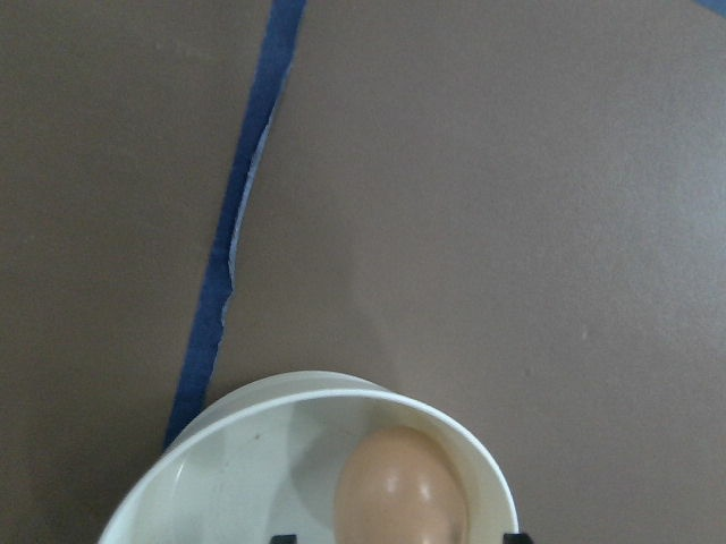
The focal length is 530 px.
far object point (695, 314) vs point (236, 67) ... Point (695, 314)
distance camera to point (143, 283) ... 6 inches
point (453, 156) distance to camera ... 7 inches
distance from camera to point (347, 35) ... 6 inches
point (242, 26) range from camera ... 6 inches
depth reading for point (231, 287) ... 6 inches
